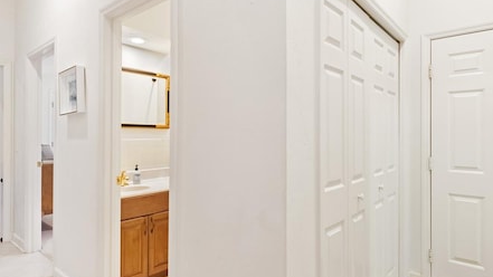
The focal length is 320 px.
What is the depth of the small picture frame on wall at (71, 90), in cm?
246.5
